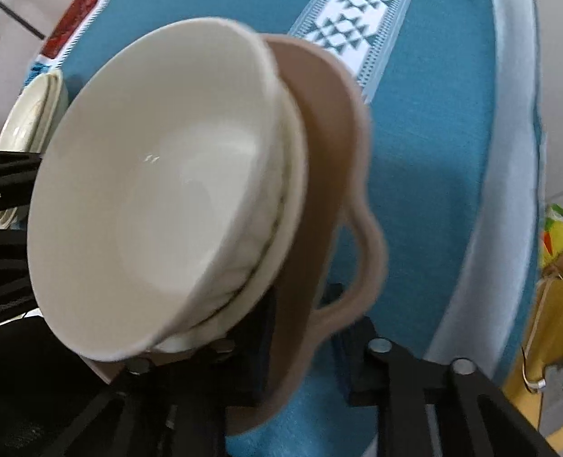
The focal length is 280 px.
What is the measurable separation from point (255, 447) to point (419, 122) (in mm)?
205

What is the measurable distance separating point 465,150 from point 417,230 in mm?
49

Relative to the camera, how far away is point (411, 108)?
0.402ft

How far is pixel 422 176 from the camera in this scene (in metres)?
0.12

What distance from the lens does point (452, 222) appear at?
11.2cm

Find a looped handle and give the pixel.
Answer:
[365, 266]

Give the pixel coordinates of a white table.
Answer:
(515, 94)

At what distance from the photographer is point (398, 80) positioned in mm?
126

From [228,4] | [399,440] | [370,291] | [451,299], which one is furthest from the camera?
[228,4]

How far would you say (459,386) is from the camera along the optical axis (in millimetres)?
55

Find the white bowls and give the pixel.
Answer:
[148, 194]

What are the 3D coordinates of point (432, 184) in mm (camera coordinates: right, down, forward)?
(71, -21, 116)

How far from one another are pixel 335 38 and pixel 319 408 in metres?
0.21

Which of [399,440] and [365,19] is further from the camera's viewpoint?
[365,19]

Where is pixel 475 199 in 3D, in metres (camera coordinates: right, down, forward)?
(0.092, -0.013, 0.109)

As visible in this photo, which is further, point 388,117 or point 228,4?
point 228,4

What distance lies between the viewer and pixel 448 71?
0.12m

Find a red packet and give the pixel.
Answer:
(70, 19)

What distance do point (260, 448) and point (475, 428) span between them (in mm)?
135

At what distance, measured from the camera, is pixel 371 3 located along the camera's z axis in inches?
5.33

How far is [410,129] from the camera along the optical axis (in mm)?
122
